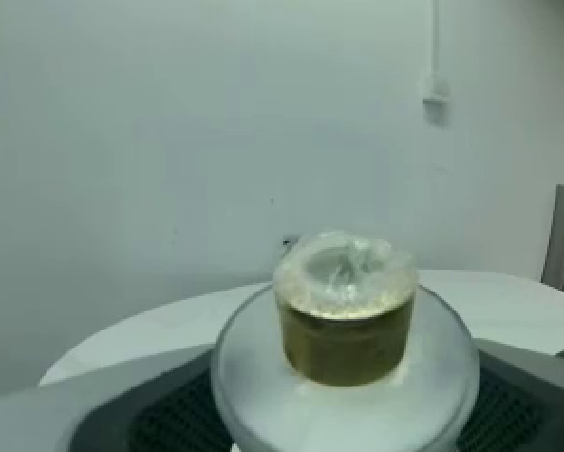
the spot at pixel column 359, row 198 distance from viewpoint: 0.803 m
the spot at pixel column 249, row 207 distance from viewpoint: 0.733 m
Euclidean the spot at pixel column 359, row 198–the spot at pixel column 236, row 158: 0.364 m
measured depth of the spot at pixel column 280, row 147: 0.720 m
est. distance the spot at pixel column 426, row 116 to the spot at pixel column 496, row 10: 0.687 m
distance the spot at pixel column 297, row 65 to the spot at pixel column 280, row 147: 0.222 m
the spot at pixel column 426, row 116 camera distance: 0.806 m
